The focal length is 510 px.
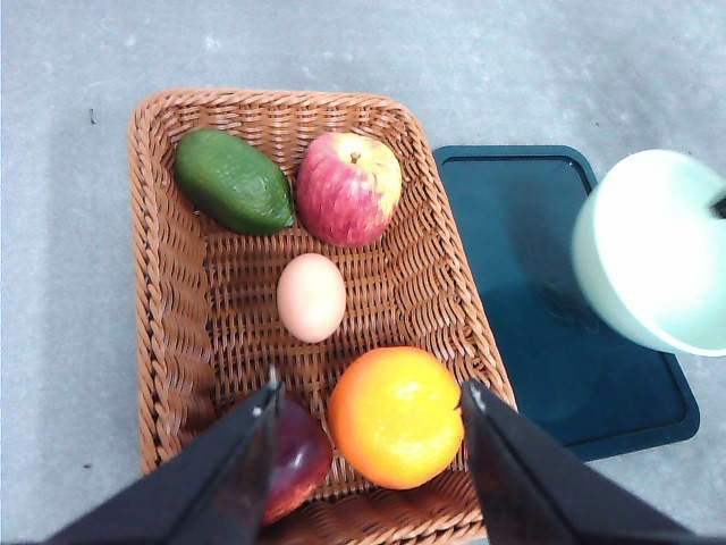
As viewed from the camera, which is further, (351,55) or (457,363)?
(351,55)

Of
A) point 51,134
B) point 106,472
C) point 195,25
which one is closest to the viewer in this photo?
point 106,472

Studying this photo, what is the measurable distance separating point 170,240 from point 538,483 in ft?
0.904

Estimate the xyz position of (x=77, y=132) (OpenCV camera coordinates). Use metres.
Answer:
(-0.220, -0.102, 0.380)

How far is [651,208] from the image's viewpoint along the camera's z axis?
0.389 m

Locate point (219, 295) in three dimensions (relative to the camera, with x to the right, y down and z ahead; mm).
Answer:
(-103, 16, 338)

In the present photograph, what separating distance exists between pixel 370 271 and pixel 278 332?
0.080m

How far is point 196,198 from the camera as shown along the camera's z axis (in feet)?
1.095

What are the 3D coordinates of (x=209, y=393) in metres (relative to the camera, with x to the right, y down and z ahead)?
(-0.100, 0.072, 0.307)

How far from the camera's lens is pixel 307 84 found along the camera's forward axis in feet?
1.510

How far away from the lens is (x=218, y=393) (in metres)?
0.311

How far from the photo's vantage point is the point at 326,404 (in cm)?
32.9

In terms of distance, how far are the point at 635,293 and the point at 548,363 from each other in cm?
8.3

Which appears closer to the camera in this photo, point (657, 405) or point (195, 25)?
point (657, 405)

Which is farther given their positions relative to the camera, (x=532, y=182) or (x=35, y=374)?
(x=532, y=182)

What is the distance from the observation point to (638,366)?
15.97 inches

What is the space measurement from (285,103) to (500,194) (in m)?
0.202

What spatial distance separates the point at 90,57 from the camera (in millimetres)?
413

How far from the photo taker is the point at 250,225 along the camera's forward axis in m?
0.337

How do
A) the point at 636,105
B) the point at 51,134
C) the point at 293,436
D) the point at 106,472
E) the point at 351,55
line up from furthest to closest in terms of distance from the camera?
the point at 636,105
the point at 351,55
the point at 51,134
the point at 106,472
the point at 293,436

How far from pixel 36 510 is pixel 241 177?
0.214 m

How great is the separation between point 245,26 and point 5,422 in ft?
1.216

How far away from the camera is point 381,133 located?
390 millimetres
